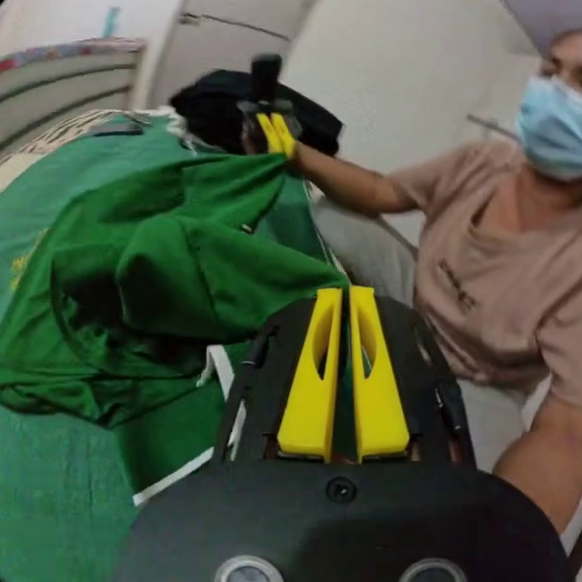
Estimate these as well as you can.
**Question:** Compute the depth of the point at (x=410, y=185) in camera coordinates. (Unit: millimeters) No need to be exact.
**Answer:** 507 millimeters

**Question:** How far apart, point to point, are the point at (x=386, y=268) and the point at (x=439, y=488), in millimeters? No need to be exact.
**Answer:** 607 millimeters

**Question:** For the point at (x=386, y=268) and the point at (x=462, y=480), which is farther from the camera?
**Answer:** the point at (x=386, y=268)

**Question:** What is the Euclidean distance between the point at (x=175, y=147) and the point at (x=293, y=446), in millimeters? No need to be exact.
**Answer:** 996 millimeters

**Question:** I'd like the distance from the camera to the point at (x=175, y=147). (Unit: millimeters) No need to be exact.
**Answer:** 788 millimeters

**Question:** Can you tell how far the point at (x=439, y=488) is from the camera, in millimeters? No need to be exact.
**Answer:** 39 millimeters

